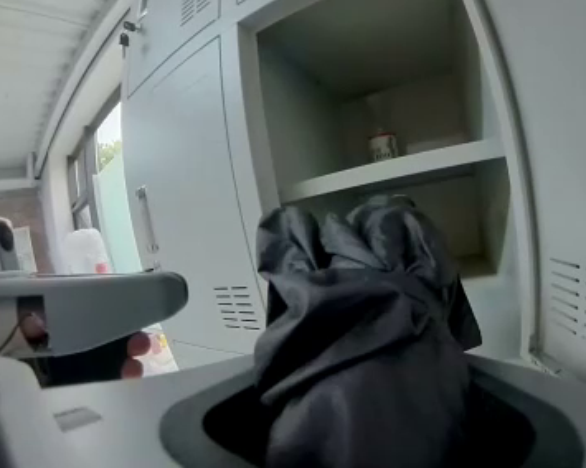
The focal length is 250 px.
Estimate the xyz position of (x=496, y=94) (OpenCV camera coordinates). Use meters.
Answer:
(0.149, -0.111, 0.133)

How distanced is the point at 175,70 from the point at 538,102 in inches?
17.20

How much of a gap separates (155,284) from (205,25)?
0.343m

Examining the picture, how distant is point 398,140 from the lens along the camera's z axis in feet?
1.746

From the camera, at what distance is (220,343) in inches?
14.50

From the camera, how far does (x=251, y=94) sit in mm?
275

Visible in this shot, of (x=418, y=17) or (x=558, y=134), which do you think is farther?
(x=418, y=17)

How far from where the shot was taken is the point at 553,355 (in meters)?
0.124

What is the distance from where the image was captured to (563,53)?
0.068 metres

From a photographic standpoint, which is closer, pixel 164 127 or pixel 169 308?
pixel 169 308

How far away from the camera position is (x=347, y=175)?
27.2cm

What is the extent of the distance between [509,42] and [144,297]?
311 mm

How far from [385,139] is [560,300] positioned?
45.7cm

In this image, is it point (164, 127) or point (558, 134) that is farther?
point (164, 127)

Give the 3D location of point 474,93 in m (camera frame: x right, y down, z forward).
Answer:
(0.254, -0.215, 0.270)

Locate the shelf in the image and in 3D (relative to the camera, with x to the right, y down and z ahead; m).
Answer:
[406, 163], at (0.115, -0.074, 0.233)

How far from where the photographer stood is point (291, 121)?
0.376 m

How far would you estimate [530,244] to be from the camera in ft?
0.443
